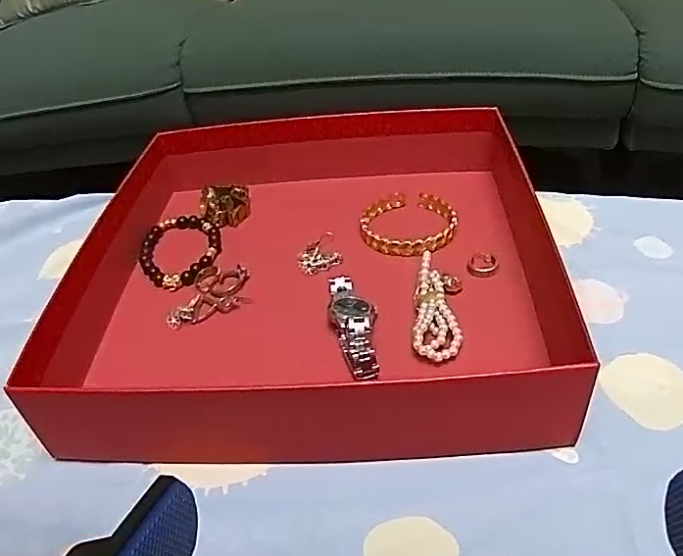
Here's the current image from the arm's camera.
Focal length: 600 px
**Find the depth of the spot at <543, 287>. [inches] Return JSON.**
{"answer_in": 10.9}

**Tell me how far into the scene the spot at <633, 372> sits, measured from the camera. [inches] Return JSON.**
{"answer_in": 10.1}

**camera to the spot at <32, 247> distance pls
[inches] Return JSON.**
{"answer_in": 15.9}

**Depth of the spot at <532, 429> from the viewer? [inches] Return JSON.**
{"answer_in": 8.7}

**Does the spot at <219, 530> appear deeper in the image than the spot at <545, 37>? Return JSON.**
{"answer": false}

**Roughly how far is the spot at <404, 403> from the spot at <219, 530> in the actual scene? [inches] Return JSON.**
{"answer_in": 3.5}

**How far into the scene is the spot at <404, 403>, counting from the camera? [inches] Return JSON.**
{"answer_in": 8.4}

